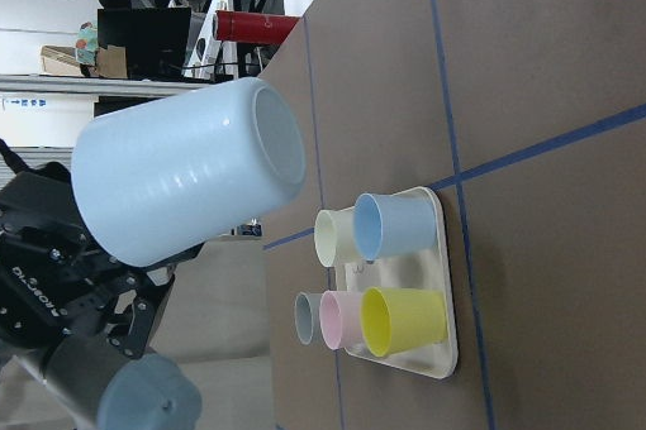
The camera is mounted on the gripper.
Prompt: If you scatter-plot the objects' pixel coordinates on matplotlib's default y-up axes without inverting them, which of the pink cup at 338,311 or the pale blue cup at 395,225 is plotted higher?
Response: the pink cup

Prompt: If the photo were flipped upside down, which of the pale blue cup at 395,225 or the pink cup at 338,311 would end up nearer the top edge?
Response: the pink cup

